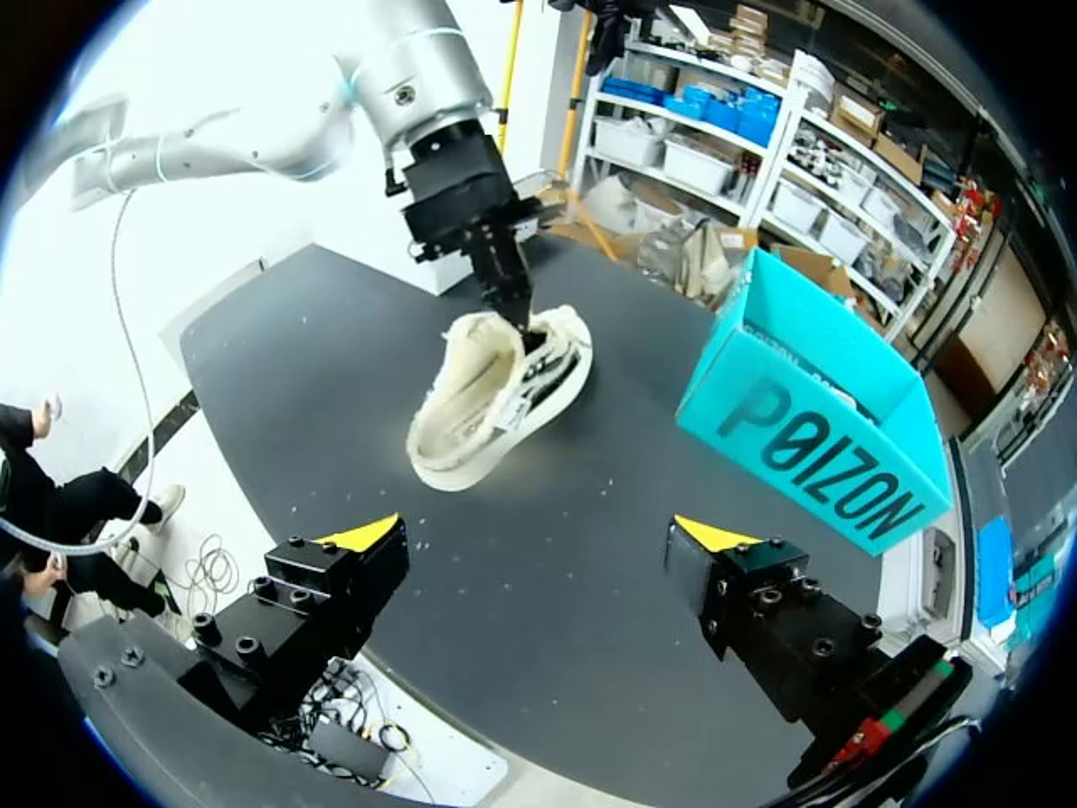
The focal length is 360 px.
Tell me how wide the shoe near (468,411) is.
Maybe 12.7 centimeters.
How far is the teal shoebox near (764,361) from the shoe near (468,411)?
About 29.4 centimeters, straight-line.
